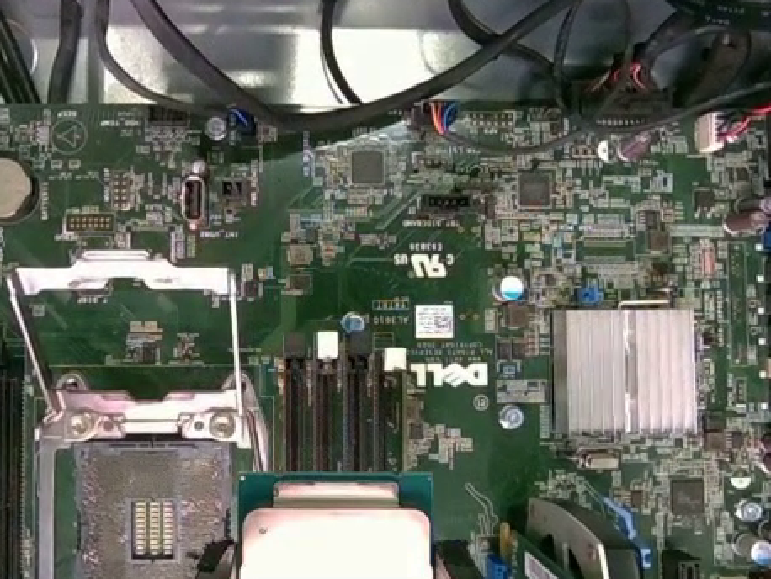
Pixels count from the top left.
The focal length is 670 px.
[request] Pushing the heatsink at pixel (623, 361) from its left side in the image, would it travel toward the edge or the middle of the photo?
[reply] The edge.
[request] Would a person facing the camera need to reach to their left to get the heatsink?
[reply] Yes.
